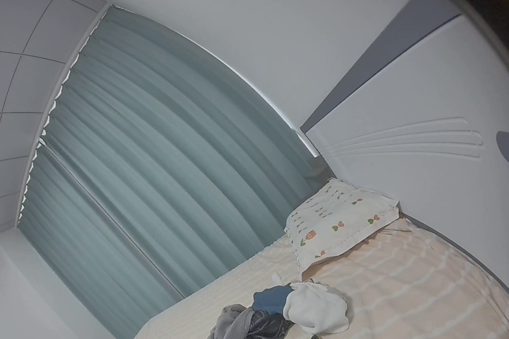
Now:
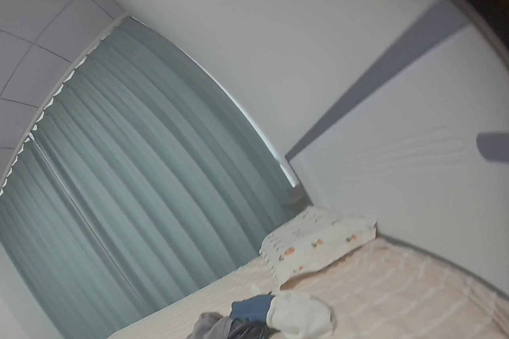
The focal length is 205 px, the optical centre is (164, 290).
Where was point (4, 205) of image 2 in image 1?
[29, 211]
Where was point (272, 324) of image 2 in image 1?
[289, 318]
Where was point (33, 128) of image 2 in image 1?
[42, 133]
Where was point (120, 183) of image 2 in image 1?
[137, 174]
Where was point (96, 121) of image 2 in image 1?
[102, 116]
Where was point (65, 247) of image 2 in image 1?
[94, 242]
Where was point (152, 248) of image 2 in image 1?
[177, 234]
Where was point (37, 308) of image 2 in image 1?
[76, 302]
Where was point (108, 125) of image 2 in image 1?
[115, 118]
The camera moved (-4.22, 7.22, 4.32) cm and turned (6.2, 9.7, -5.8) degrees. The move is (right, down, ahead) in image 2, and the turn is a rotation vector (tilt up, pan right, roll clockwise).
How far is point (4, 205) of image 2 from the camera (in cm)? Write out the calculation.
Match in image 1: (29, 211)
Lens distortion: too large to triangulate
Estimated depth ≈ 233.9 cm
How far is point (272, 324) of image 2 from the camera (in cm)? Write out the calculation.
Match in image 1: (289, 318)
Lens distortion: too large to triangulate
Estimated depth ≈ 48.2 cm
